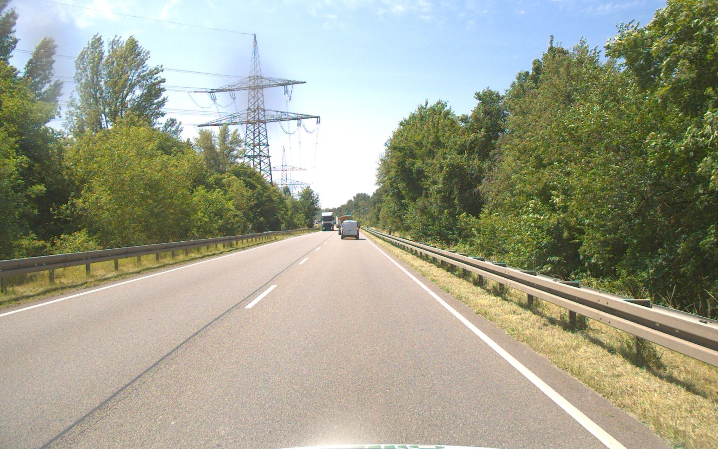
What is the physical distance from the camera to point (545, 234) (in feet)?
57.9

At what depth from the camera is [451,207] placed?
39.2 meters

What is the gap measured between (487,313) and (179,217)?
29.9m

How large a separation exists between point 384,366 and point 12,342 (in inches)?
190

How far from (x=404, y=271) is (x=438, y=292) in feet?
18.3

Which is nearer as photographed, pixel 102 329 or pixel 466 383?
pixel 466 383

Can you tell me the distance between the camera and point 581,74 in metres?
16.0

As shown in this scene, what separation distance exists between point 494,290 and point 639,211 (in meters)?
4.20

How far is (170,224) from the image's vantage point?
36.4m

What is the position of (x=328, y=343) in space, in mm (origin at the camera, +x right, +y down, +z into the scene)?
(-471, 1494, 7732)

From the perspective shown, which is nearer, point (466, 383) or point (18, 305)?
point (466, 383)

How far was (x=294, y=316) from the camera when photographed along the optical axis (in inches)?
391

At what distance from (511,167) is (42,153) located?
2216cm

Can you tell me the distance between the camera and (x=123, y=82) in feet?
185

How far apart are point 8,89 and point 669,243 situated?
1384 inches

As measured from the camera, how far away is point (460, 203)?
36.6 meters

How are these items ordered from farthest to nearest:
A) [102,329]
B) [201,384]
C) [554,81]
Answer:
[554,81], [102,329], [201,384]

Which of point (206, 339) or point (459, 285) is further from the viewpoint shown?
point (459, 285)

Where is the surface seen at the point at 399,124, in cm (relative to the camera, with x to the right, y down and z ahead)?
(402, -1059, 6932)

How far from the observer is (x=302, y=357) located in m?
7.03

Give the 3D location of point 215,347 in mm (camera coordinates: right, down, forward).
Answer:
(-1843, 1488, 7424)

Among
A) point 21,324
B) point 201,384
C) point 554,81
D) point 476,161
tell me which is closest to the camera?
point 201,384

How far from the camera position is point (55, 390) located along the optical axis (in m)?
5.45
